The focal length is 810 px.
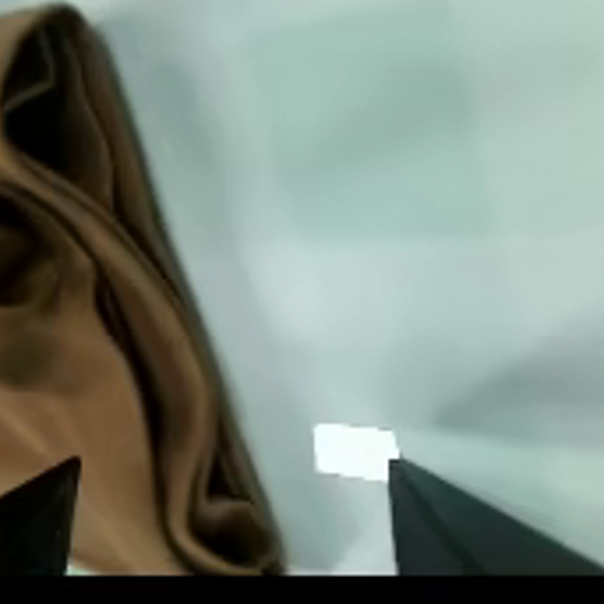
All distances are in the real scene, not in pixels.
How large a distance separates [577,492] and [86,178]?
125 mm

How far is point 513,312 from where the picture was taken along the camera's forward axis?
15.5 cm

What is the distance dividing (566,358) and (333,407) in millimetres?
60

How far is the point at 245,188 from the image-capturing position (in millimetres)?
173

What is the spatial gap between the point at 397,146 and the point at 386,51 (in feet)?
0.055

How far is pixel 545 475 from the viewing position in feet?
0.558

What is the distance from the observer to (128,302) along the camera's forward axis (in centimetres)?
19.5

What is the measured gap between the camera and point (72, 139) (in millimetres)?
181

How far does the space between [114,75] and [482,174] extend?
0.278 ft

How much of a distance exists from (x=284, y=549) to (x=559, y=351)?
0.115 m

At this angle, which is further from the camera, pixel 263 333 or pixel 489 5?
pixel 263 333

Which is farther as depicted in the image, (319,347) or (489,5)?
(319,347)

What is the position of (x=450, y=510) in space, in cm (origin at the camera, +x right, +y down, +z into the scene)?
(2.9, 4.2, 16.4)

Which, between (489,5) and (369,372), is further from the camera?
(369,372)

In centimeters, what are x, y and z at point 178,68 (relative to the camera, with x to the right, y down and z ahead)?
(-2.6, -4.8, 16.7)

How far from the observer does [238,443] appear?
220mm

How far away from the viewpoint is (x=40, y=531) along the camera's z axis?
0.520 ft

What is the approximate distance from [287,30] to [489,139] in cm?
4.2

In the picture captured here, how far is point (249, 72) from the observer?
15.9cm

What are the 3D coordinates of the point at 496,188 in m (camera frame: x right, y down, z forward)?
(0.034, -0.020, 0.145)

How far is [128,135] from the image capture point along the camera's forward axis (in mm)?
183
